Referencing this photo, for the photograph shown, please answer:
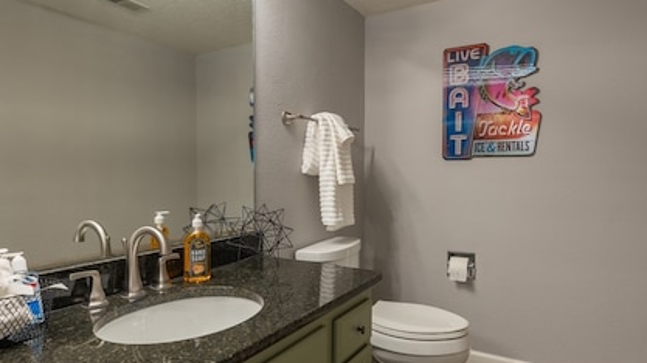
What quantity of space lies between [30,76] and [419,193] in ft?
6.79

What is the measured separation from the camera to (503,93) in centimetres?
233

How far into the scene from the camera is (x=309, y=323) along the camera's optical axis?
3.65 ft

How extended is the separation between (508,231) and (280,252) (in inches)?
51.1

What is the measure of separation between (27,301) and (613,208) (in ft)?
7.97

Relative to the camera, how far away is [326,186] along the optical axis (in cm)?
206

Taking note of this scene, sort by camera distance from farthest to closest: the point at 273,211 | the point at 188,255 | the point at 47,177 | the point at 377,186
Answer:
the point at 377,186
the point at 273,211
the point at 188,255
the point at 47,177

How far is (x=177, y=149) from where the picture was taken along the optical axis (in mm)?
1540

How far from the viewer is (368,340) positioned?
1.47 metres

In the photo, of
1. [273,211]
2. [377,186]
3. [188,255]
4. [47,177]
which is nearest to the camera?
[47,177]

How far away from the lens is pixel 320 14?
229cm

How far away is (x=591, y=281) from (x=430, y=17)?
1.72 metres

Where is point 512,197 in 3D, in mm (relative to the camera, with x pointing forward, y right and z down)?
(2342, 1056, 91)

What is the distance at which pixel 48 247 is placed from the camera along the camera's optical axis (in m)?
1.13

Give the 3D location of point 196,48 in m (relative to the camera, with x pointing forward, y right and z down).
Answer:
(1.59, -0.48, -0.50)

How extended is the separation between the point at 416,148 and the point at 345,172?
71 centimetres

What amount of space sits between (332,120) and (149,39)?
94cm

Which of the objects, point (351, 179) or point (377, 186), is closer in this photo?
point (351, 179)

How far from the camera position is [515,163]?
233 centimetres

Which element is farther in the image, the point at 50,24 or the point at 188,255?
the point at 188,255

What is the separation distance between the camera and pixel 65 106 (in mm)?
1181

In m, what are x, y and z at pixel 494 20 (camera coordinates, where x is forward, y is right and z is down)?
(2.36, 0.96, -0.90)

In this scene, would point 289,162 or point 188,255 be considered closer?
point 188,255
